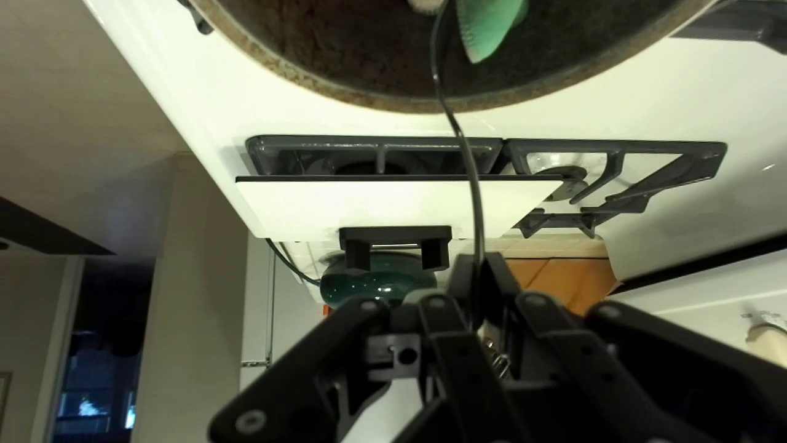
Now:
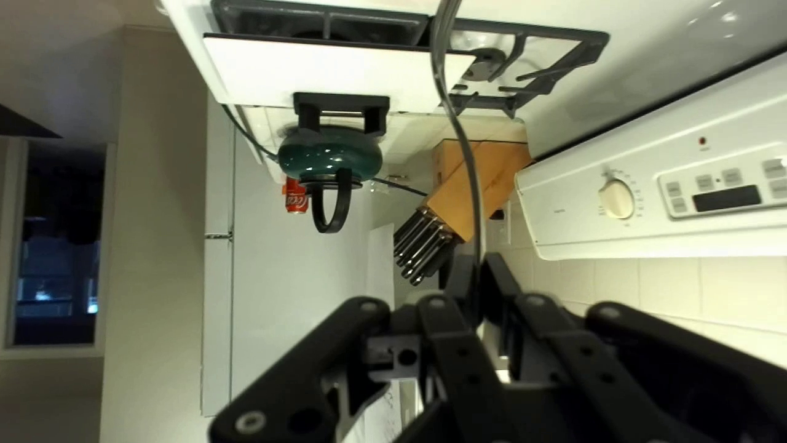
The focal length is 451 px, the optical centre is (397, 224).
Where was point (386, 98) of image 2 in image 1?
[447, 228]
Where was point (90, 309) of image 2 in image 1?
[127, 424]
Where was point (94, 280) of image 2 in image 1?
[134, 393]
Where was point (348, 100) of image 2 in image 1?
[403, 233]
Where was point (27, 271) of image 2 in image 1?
[71, 386]
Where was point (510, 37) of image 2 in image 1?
[598, 155]
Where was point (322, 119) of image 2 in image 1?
[371, 250]
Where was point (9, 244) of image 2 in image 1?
[56, 360]
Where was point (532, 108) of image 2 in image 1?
[614, 225]
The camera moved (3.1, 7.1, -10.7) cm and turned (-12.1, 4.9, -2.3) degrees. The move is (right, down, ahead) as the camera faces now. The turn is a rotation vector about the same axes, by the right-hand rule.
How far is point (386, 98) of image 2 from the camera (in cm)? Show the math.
Match in image 1: (447, 228)
Lens distortion: small
Without the rotation = (447, 228) rotated by (12.1, -4.9, 2.3) degrees = (410, 133)
Shift in y = 133 − 98 = 35 px
Pixels from centre = 133 − 224 = -91 px
Depth = (focal length × move down − pixels from centre × move ahead) ÷ shift = (451 × 7.1 − (-91) × (-10.7)) ÷ 35 = (3202.1 − 973.7) ÷ 35 = 2228.4 ÷ 35 = 63.7 cm
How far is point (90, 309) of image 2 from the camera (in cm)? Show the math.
Match in image 1: (127, 424)
Lens distortion: small
Without the rotation = (127, 424) rotated by (12.1, -4.9, 2.3) degrees = (86, 315)
Shift in y = 315 − 309 = 6 px, too small to triangulate
Depth by eye ≈ 460.0 cm
